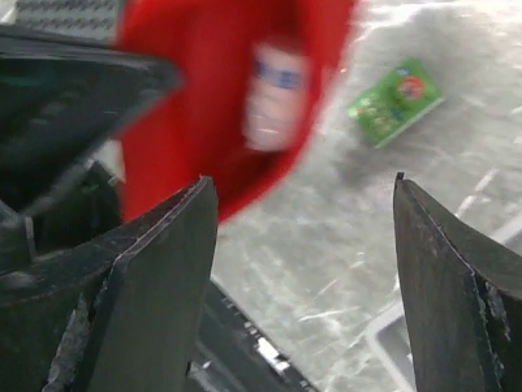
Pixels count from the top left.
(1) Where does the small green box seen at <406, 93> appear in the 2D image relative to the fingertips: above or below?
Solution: above
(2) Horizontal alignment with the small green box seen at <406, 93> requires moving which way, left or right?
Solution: right
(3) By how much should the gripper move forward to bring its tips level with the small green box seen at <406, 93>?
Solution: approximately 154 millimetres
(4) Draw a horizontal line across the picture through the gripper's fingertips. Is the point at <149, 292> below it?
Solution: yes
